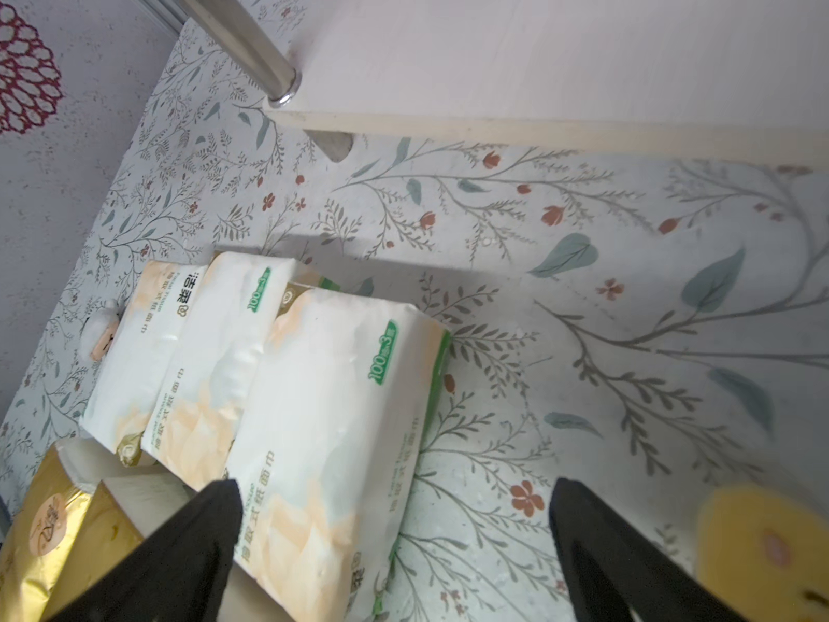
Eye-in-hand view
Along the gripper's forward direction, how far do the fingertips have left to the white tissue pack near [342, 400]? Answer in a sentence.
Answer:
The white tissue pack near [342, 400] is 2.5 in ahead.
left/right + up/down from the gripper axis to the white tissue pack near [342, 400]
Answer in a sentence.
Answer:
The sideways and vertical offset from the gripper's axis to the white tissue pack near [342, 400] is 1.0 in left and 0.8 in down.
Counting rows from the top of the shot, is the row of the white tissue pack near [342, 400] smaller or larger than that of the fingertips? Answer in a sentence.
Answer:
The row number is smaller for the white tissue pack near [342, 400].
